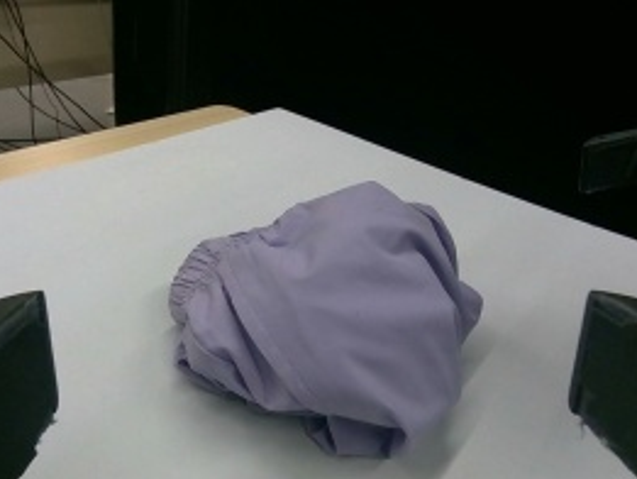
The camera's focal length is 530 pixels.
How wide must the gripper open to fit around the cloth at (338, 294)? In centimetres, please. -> 15.0 cm
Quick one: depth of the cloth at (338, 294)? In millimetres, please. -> 227 mm
